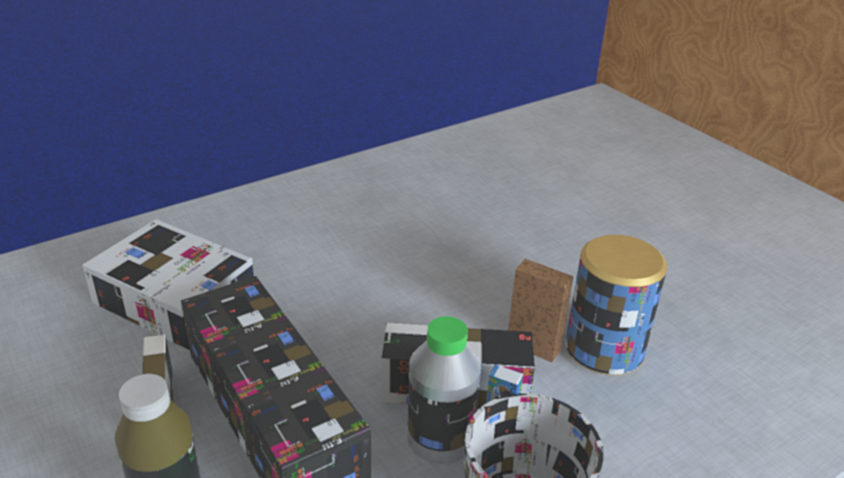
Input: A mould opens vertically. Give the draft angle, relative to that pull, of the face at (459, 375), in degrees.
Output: 32
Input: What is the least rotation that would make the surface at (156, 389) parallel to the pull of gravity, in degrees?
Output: 90
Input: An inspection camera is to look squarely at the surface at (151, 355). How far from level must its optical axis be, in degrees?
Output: 90
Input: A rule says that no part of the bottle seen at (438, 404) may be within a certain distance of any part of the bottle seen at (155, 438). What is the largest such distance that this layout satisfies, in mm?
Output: 163
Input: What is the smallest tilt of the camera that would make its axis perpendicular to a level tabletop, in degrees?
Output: 55
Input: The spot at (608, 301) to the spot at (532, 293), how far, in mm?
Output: 68
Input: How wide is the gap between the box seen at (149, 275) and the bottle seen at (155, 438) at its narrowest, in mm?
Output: 149
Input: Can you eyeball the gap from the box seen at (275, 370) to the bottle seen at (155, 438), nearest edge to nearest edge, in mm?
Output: 42
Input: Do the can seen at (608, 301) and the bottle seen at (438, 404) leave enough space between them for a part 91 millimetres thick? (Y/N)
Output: Y.
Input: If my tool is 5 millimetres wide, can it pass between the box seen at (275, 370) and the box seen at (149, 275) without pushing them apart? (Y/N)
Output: Y.
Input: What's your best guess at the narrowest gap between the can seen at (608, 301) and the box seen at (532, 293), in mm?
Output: 5
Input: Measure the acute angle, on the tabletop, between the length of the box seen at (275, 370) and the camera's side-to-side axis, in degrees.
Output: 57
